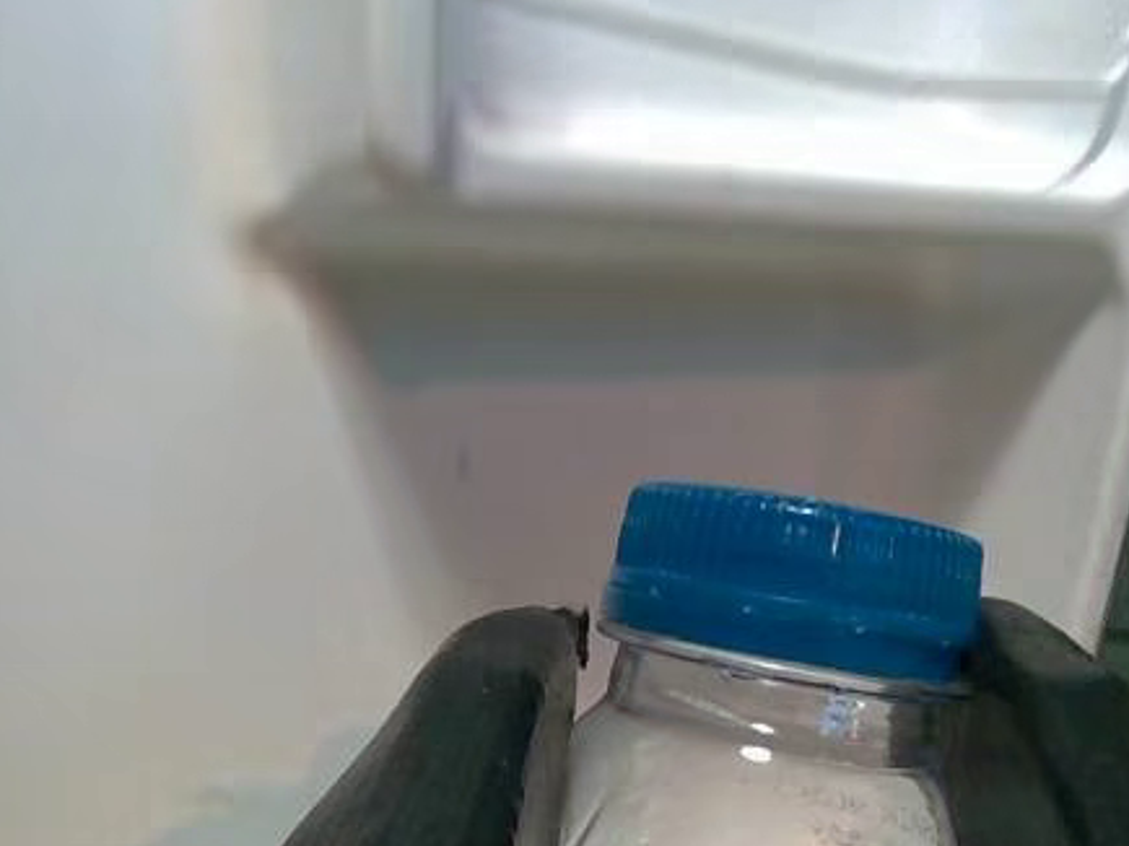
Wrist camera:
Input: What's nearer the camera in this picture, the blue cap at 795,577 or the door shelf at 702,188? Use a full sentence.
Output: Of the two, the blue cap at 795,577 and the door shelf at 702,188, the one nearest the camera is the blue cap.
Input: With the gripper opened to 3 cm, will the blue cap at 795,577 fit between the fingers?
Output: yes
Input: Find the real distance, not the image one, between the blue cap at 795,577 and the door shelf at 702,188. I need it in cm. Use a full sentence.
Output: The segment joining the blue cap at 795,577 and the door shelf at 702,188 has a length of 13.1 cm.
